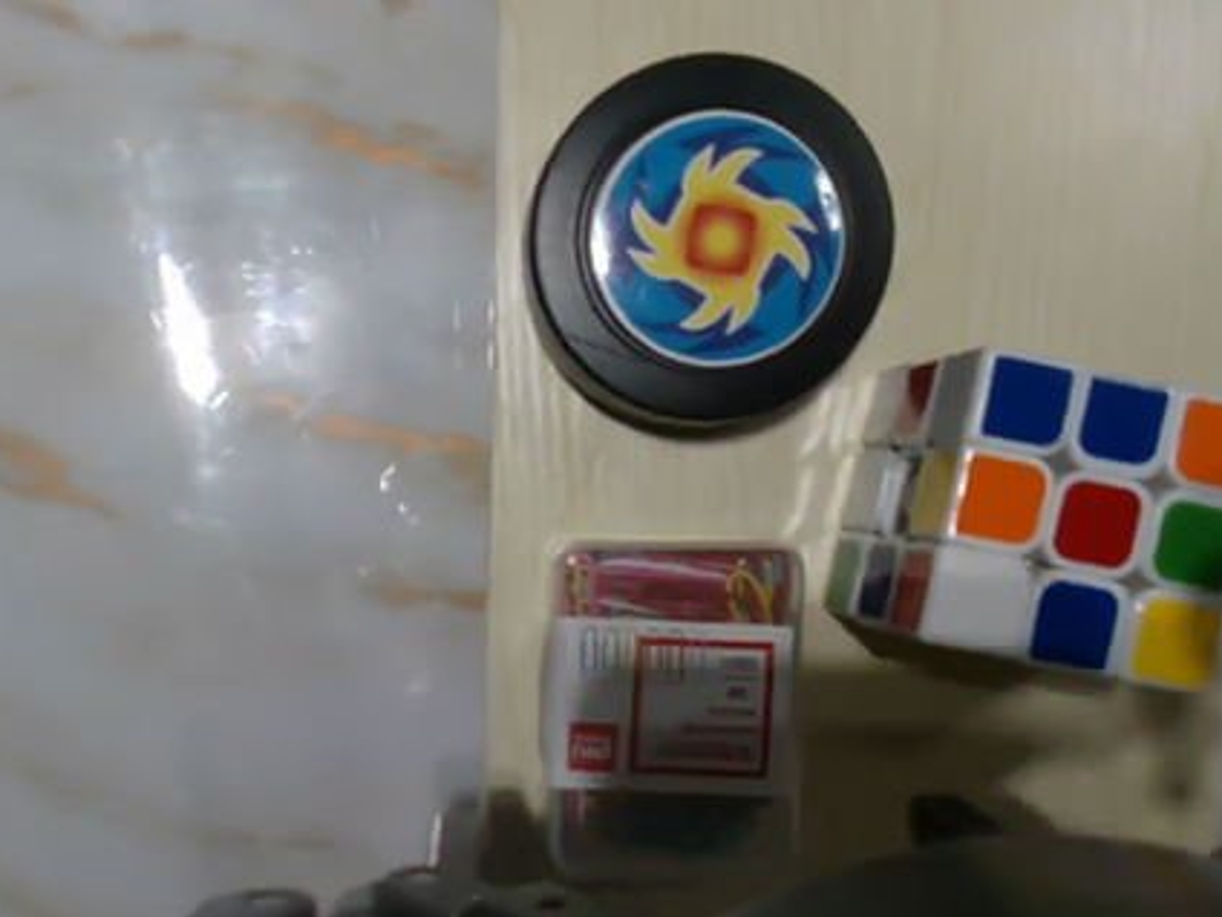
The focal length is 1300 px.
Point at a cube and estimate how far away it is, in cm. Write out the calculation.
Position in the image: (984, 491)
Endpoints: (973, 543), (987, 452)
Apparent size = √((987 − 973)² + (543 − 452)²) = 92 px
Physical size ≈ 1.7 cm
Depth = focal length × physical size / apparent size = 1300 × 1.7 / 92 = 24.0 cm
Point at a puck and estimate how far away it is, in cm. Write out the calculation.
Position in the image: (710, 226)
Endpoints: (525, 243), (892, 243)
Apparent size = 892 − 525 = 367 px
Physical size ≈ 7.3 cm
Depth = focal length × physical size / apparent size = 1300 × 7.3 / 367 = 25.9 cm
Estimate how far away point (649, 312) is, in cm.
25.7
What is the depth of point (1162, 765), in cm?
29.7
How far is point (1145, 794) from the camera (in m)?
0.30
